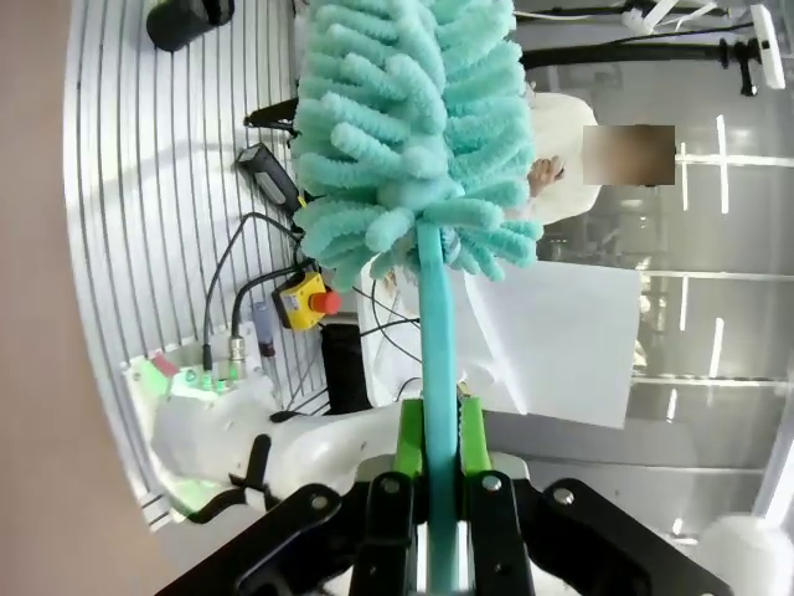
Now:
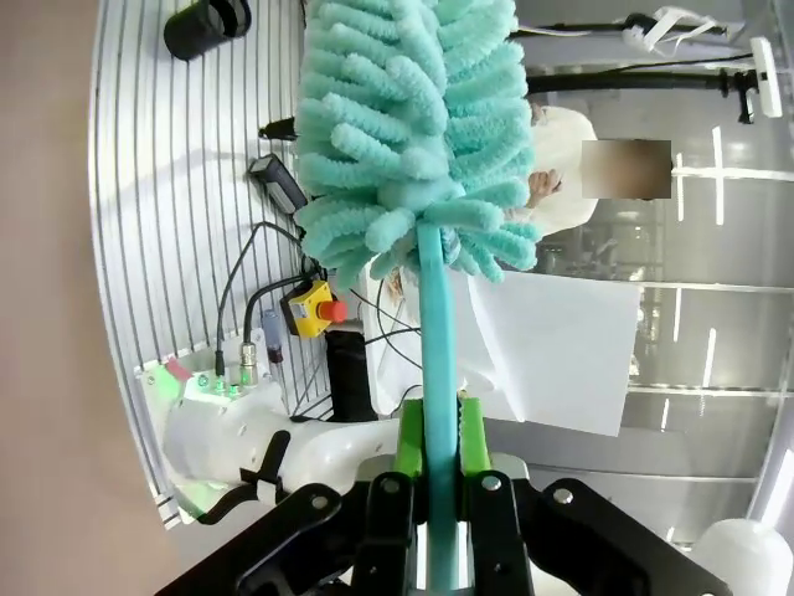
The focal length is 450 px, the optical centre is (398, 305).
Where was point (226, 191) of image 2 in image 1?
[213, 183]
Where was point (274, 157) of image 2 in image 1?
[263, 146]
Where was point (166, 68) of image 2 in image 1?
[150, 59]
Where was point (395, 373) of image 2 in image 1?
[392, 365]
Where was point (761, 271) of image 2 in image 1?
[767, 258]
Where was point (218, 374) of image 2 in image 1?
[206, 369]
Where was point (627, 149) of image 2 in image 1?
[629, 135]
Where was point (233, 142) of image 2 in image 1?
[221, 132]
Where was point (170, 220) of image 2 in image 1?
[155, 213]
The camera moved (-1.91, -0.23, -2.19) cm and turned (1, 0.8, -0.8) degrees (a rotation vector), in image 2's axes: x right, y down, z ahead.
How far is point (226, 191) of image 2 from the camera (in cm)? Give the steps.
In image 1: (213, 183)
Lens distortion: too large to triangulate
Depth by eye ≈ 63.3 cm
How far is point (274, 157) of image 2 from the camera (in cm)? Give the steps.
In image 1: (263, 146)
Lens distortion: too large to triangulate
Depth by eye ≈ 67.1 cm
